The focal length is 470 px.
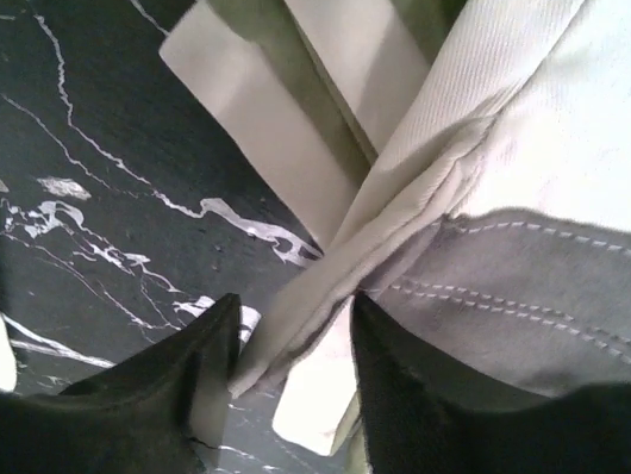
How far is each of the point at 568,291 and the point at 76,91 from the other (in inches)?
6.23

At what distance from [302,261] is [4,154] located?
109 mm

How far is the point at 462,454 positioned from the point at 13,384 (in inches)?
11.50

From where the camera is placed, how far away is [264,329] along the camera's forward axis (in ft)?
0.420

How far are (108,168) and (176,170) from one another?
0.080 feet

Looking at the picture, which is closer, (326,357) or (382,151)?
(382,151)

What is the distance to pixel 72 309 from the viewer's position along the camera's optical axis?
0.211m

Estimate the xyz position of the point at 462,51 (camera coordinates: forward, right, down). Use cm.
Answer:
(9.4, 3.0, -3.7)

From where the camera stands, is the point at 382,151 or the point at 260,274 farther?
the point at 260,274

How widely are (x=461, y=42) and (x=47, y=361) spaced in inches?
10.15

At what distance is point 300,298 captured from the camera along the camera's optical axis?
0.122 meters

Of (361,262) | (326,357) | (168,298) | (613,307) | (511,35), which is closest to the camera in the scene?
(511,35)

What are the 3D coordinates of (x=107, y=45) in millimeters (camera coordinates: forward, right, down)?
(125, -57, -52)

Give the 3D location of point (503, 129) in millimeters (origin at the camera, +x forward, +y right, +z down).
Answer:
(110, 44, -25)

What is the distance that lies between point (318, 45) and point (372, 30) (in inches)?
0.50

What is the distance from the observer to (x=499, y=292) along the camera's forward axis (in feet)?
0.477

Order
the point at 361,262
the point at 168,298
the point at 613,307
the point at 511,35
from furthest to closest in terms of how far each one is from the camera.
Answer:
the point at 168,298 > the point at 613,307 > the point at 361,262 > the point at 511,35

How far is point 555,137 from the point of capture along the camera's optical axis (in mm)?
111

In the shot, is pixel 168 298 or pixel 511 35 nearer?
pixel 511 35

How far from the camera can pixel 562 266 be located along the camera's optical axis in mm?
136

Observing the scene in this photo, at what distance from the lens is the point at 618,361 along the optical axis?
152mm

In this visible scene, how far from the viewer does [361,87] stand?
112 mm

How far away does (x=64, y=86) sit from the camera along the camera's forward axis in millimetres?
135
